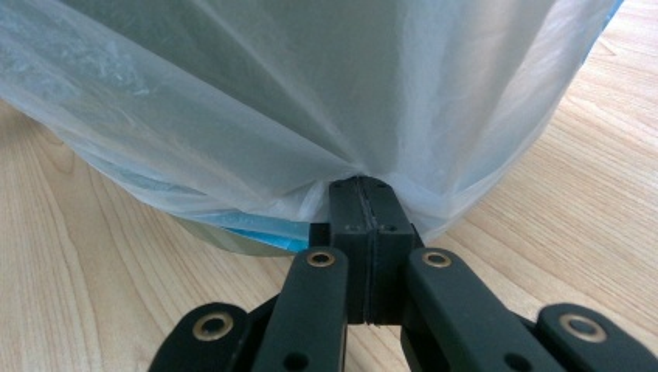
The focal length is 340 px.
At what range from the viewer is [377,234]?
0.256 feet

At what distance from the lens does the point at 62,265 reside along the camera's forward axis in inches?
6.40

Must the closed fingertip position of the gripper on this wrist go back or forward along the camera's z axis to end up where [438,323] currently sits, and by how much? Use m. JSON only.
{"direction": "back", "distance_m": 0.056}

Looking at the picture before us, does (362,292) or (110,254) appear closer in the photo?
(362,292)

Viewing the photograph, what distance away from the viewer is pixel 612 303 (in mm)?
112

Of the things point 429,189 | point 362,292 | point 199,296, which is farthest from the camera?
point 199,296

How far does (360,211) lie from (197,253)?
0.320ft

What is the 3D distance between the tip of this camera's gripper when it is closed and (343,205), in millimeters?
21

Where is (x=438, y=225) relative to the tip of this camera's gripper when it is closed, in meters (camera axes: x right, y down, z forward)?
(0.031, 0.008, 0.009)

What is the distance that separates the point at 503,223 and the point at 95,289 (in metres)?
0.18

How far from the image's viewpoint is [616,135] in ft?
0.52

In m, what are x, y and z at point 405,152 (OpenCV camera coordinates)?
(0.023, -0.010, 0.100)

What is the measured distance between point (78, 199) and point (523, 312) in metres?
0.23

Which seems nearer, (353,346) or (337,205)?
(337,205)

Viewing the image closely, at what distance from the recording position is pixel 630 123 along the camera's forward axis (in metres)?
0.16

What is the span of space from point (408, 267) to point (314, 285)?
22 mm

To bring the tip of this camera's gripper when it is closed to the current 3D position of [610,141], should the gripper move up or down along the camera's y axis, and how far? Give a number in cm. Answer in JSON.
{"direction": "up", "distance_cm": 2.7}

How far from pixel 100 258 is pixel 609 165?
0.24 metres

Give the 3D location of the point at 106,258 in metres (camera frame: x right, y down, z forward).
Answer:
(-0.107, 0.035, 0.161)

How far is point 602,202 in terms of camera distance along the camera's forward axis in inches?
5.36

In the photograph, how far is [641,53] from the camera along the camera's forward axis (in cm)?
19.2

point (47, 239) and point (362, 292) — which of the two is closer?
point (362, 292)

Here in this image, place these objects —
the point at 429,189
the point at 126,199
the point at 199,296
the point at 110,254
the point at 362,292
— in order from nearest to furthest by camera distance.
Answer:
the point at 362,292, the point at 429,189, the point at 199,296, the point at 110,254, the point at 126,199

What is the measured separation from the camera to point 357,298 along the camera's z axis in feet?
0.27

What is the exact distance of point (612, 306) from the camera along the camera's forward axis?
11.1 centimetres

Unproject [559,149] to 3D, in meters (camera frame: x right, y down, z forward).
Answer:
(0.108, -0.017, 0.157)

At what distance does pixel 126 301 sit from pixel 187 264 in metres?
0.03
